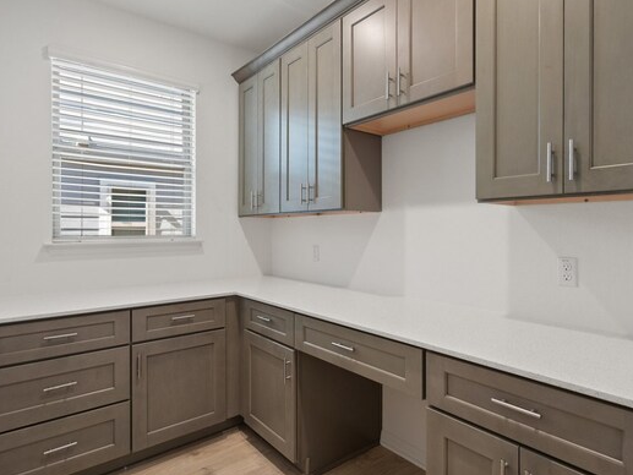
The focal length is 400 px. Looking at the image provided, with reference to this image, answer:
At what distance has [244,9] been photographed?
2.65 metres

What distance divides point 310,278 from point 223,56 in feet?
6.19

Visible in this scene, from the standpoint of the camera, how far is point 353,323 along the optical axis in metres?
1.69

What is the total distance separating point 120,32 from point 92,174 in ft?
3.25

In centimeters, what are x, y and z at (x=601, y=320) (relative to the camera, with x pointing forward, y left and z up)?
(152, -110, -32)

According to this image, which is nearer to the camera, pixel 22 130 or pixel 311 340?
pixel 311 340

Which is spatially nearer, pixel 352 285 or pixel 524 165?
pixel 524 165

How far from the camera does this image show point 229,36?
303 centimetres

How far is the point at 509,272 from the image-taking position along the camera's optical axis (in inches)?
70.9

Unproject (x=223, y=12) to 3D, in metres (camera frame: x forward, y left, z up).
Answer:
(2.70, 0.64, 1.54)

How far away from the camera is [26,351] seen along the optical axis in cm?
190

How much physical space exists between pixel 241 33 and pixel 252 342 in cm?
226

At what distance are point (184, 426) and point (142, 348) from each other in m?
0.55

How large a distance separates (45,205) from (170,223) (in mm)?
777

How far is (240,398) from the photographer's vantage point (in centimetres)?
256

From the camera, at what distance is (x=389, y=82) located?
6.12 feet

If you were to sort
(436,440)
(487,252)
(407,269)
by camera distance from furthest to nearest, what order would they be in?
(407,269) > (487,252) > (436,440)

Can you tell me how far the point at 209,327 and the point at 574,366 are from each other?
6.28 ft

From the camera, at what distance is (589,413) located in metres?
1.01

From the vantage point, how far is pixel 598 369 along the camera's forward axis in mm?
1127

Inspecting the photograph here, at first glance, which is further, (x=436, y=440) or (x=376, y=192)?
(x=376, y=192)

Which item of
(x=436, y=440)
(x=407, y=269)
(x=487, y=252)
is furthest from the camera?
(x=407, y=269)

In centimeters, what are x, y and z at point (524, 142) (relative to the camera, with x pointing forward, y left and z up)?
(140, -74, 34)
